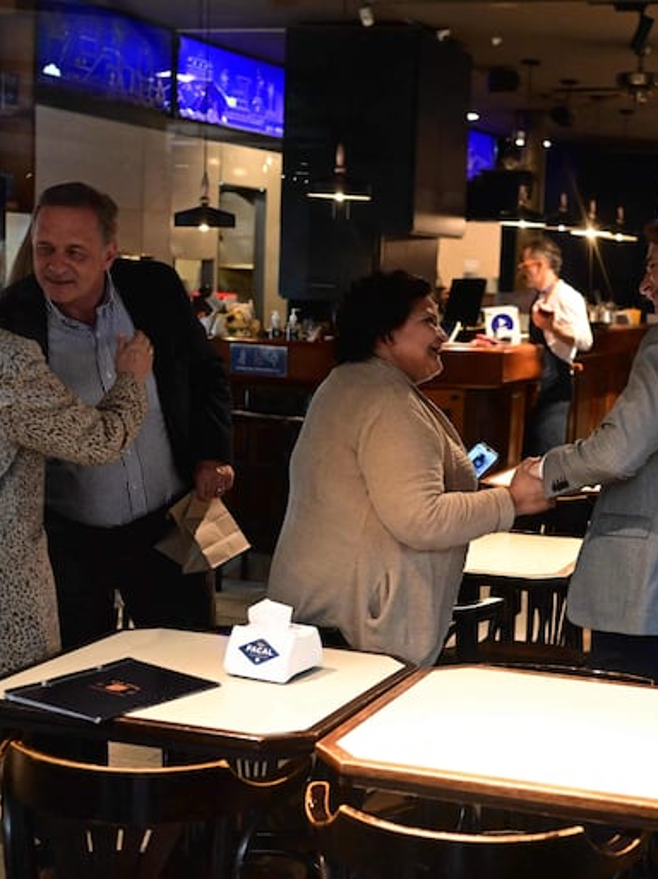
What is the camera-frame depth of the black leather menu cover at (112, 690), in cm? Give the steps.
Edges: (5, 698), (219, 685)
True size parallel to the image plane ≈ 40.1 cm
Apparent size = √((219 - 5)² + (698 - 685)²) = 214 px
Focal length ≈ 1530 px
Distance from the camera = focal length × true size / apparent size = 1530 × 40.1 / 214 = 286.7 cm
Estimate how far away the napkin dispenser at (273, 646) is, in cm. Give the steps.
Edges: (225, 650), (323, 649)
True size parallel to the image plane ≈ 19.3 cm
Apparent size = √((323 - 225)² + (650 - 649)²) = 98 px
Distance from the camera = focal length × true size / apparent size = 1530 × 19.3 / 98 = 301.3 cm
